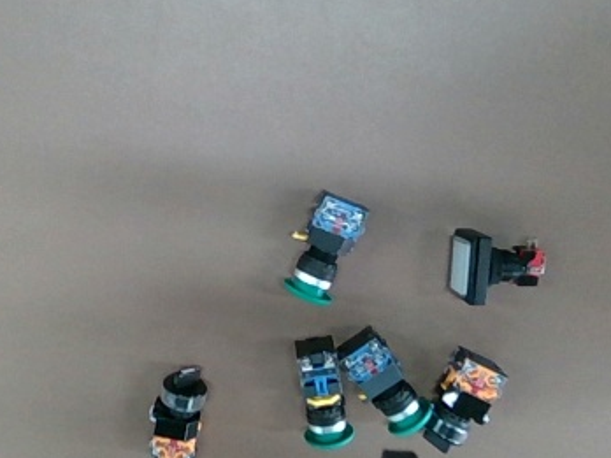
Report the depth value at the green-capped buttons at (320, 383). In cm, please. Answer: 50.7 cm
Report the depth value at the spot at pixel (390, 320). In cm, please. Answer: 53.6 cm
Report the depth value at the spot at pixel (415, 332). In cm, please. Answer: 54.0 cm
Report the depth value at the spot at pixel (222, 74). In cm, please. Answer: 48.7 cm
Report the depth value at the spot at pixel (244, 167). In cm, please. Answer: 50.3 cm
Report the depth value at the spot at pixel (557, 441). In cm, please. Answer: 56.7 cm
Depth of the spot at pixel (573, 325) from the viewer in cm? Answer: 54.6 cm
